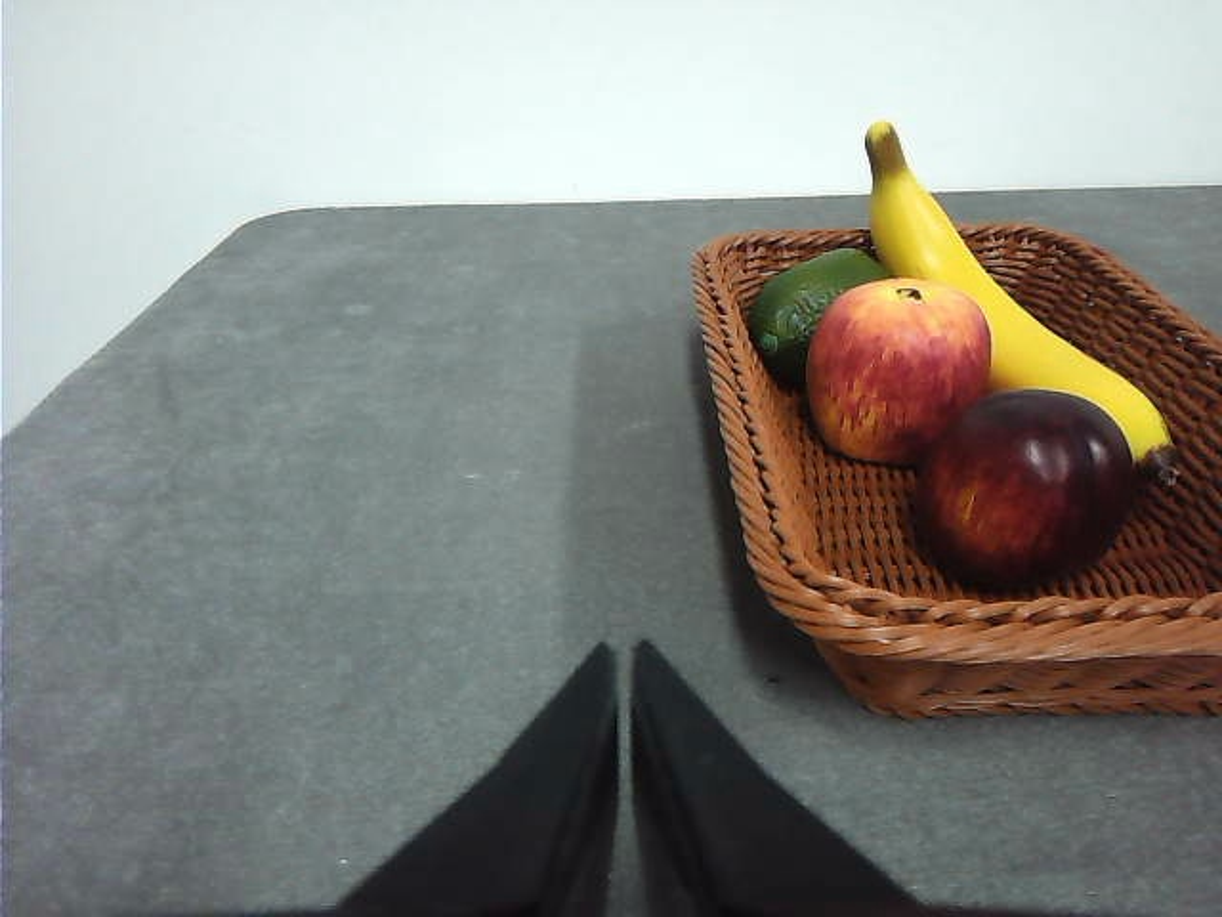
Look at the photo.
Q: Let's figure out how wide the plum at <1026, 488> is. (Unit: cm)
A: ~6.8 cm
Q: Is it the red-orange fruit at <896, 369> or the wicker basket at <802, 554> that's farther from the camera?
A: the red-orange fruit
